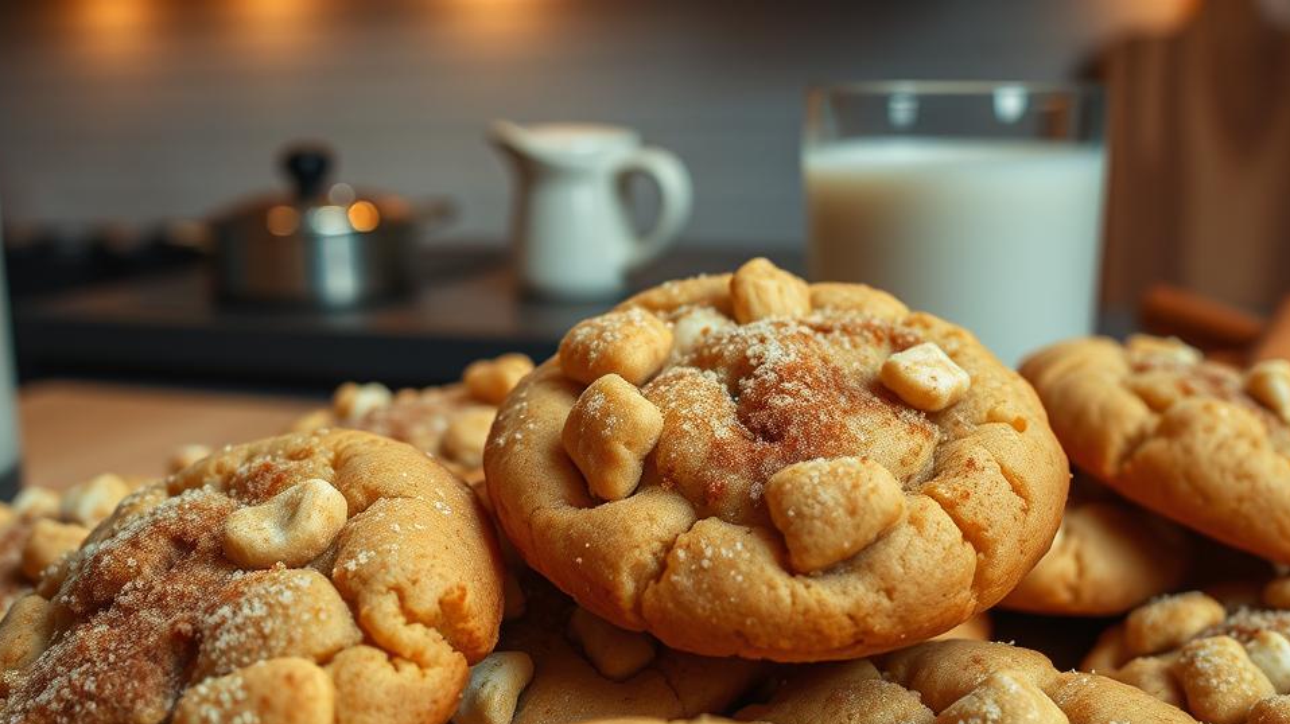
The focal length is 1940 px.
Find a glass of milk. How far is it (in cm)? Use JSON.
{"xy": [962, 201], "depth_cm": 45.2}
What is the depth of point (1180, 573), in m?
0.34
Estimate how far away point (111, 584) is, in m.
0.30
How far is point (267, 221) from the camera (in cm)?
63.2
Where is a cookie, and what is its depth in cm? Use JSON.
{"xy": [777, 471], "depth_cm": 30.1}
